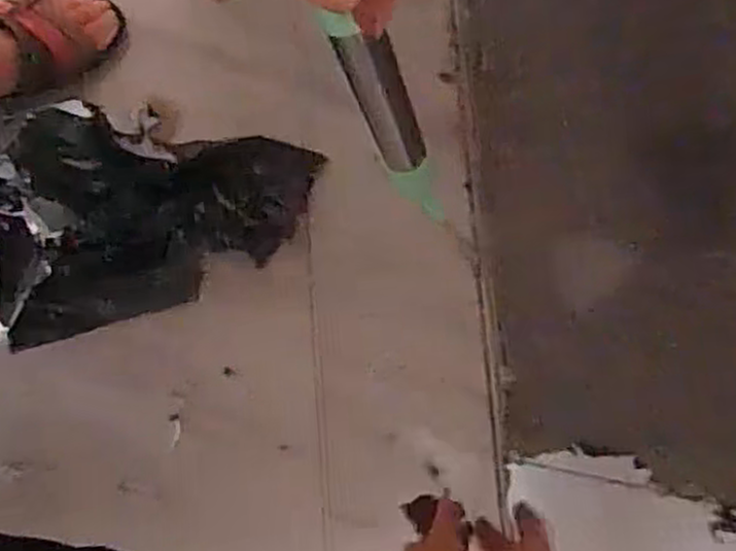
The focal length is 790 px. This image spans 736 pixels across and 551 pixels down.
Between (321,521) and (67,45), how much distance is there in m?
0.455

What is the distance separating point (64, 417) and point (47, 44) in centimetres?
32.0

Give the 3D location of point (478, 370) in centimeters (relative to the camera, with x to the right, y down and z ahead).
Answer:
(8.5, 7.4, 63.9)

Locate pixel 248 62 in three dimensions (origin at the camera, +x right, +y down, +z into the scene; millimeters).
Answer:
(-109, -194, 706)

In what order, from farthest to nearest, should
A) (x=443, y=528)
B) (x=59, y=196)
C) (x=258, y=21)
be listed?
1. (x=258, y=21)
2. (x=59, y=196)
3. (x=443, y=528)

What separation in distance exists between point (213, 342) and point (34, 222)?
17.4 centimetres

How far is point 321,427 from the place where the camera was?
25.25 inches

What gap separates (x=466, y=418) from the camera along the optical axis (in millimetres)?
630

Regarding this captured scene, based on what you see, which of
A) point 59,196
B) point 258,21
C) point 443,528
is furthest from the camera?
point 258,21

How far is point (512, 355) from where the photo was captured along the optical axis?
0.636 meters

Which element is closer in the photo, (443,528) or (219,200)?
(443,528)

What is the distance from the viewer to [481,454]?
2.029 ft

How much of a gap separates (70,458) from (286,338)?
0.199 meters

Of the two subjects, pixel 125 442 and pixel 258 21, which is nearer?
pixel 125 442

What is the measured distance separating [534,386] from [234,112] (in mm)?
349

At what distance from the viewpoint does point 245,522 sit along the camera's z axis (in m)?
0.616

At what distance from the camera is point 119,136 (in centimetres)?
64.3

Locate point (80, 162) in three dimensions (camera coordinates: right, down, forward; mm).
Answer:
(-234, -92, 622)

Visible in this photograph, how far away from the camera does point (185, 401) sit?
64.4 cm

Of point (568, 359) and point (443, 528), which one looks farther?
point (568, 359)

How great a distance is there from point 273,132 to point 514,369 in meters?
0.288

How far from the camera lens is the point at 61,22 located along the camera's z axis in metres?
0.653

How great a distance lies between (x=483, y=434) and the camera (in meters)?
0.624
